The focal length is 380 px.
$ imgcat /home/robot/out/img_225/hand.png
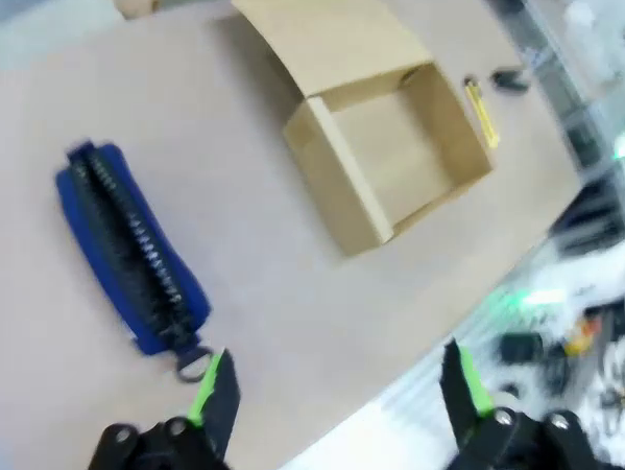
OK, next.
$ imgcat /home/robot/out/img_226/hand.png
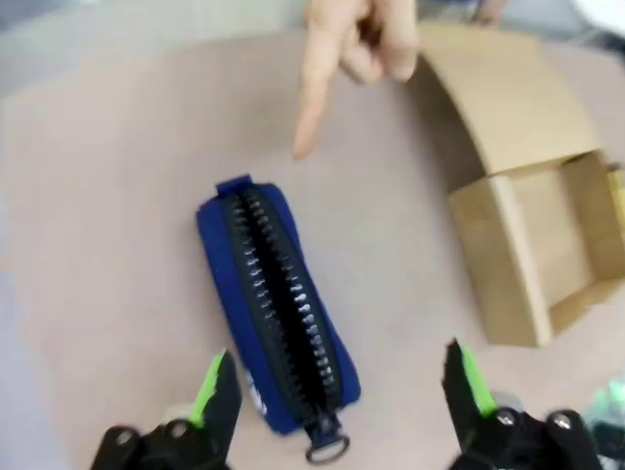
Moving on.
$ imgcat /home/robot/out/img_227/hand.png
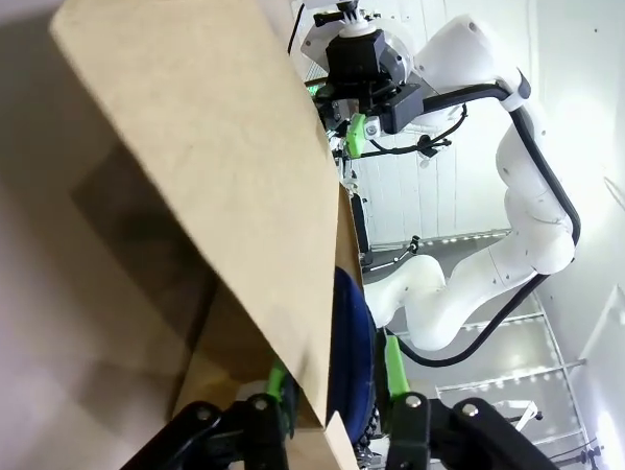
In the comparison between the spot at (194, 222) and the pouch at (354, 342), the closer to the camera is the spot at (194, 222).
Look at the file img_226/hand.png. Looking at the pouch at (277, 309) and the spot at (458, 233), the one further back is the spot at (458, 233).
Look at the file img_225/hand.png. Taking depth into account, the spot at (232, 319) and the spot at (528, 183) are 65.0 centimetres apart.
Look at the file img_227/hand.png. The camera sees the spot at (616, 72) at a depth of 155.8 centimetres.
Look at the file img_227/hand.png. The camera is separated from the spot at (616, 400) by 198.7 centimetres.
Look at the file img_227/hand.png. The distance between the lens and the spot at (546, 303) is 316.4 centimetres.
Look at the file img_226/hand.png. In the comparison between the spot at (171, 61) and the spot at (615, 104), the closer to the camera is the spot at (171, 61).
